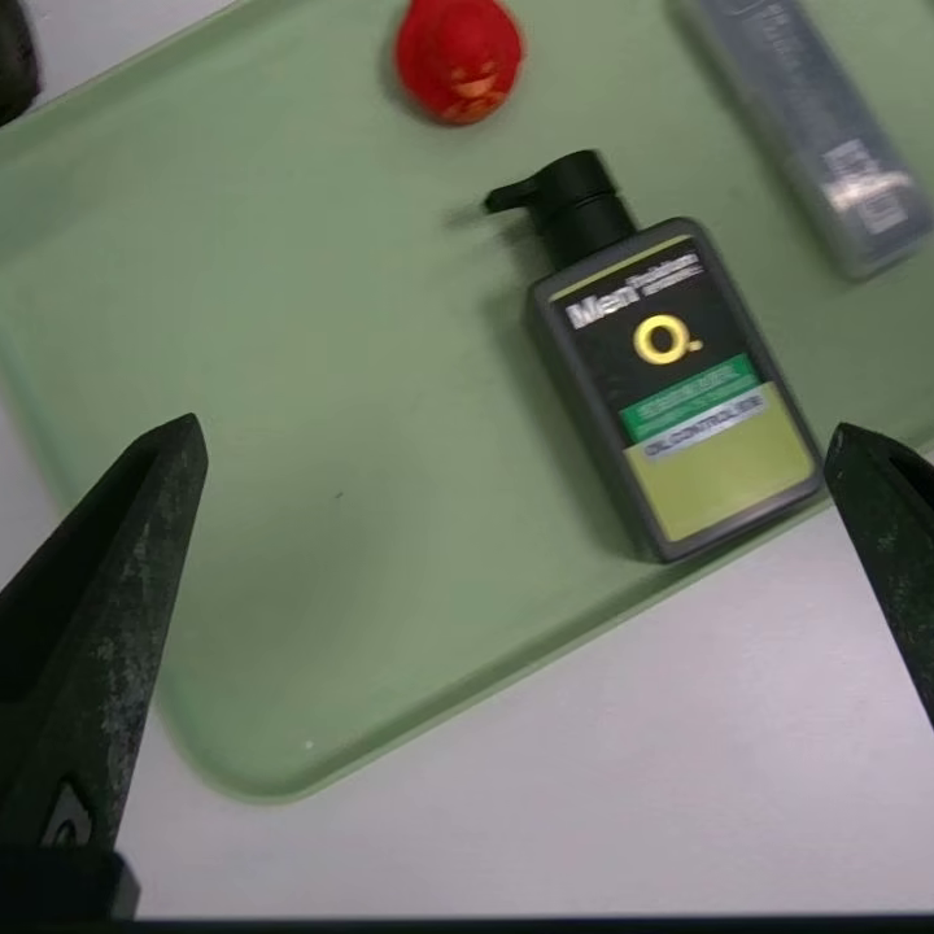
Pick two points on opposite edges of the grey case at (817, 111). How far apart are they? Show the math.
True span ≈ 3.7 cm
Opposite edges: (766, 144), (856, 87)
Apparent span = √((856 − 766)² + (144 − 87)²) = 107 px
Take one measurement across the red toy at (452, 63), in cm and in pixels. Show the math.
True span ≈ 4.7 cm
Opposite edges: (392, 63), (522, 63)
Apparent span = 522 − 392 = 130 px
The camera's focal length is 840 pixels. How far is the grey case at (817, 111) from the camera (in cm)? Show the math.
Depth = focal length × true span / apparent span = 840 × 3.7 / 107 = 29.0 cm
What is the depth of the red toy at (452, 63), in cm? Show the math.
Depth = focal length × true span / apparent span = 840 × 4.7 / 130 = 30.4 cm
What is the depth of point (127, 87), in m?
0.32
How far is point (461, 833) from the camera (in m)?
0.29
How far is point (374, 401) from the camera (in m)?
0.31
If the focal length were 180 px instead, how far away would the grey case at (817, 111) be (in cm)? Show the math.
Depth = focal length × true span / apparent span = 180 × 3.7 / 107 = 6.2 cm
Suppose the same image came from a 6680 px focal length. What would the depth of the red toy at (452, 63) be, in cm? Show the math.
Depth = focal length × true span / apparent span = 6680 × 4.7 / 130 = 241.5 cm
